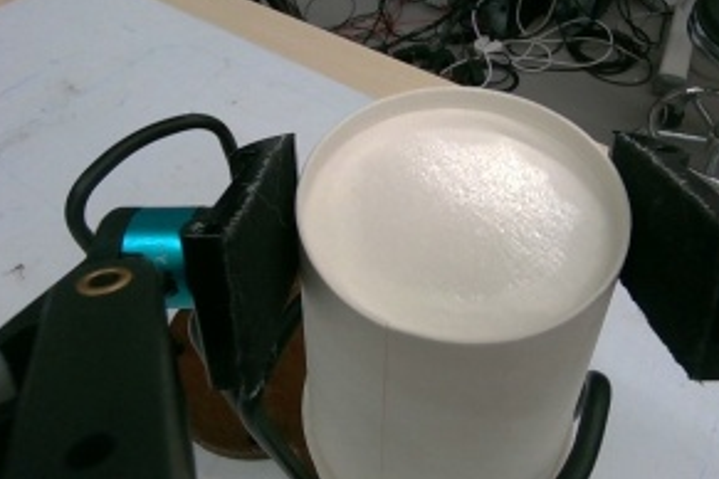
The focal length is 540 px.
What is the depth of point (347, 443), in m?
0.10
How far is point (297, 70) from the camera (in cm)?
44.1
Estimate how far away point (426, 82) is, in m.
0.45
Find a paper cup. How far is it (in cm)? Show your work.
Position in the image: (463, 201)
Edges: (305, 292), (611, 292)
Size in the image = 611 - 305 = 306 px
Real size ~ 4.9 cm
Depth = focal length * real size / size in the image = 540 * 4.9 / 306 = 8.6 cm
